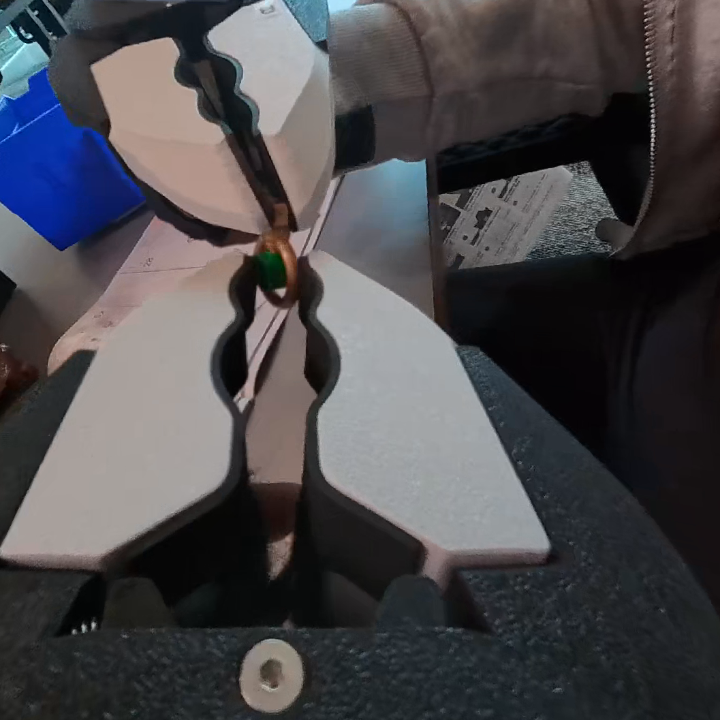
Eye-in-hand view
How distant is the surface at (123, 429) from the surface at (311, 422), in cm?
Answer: 2.7
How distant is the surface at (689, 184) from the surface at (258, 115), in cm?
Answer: 25.2
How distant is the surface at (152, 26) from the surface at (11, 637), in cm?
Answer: 17.4
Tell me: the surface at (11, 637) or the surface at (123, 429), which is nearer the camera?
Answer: surface at (11, 637)
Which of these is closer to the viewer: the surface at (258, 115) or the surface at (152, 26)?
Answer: surface at (258, 115)
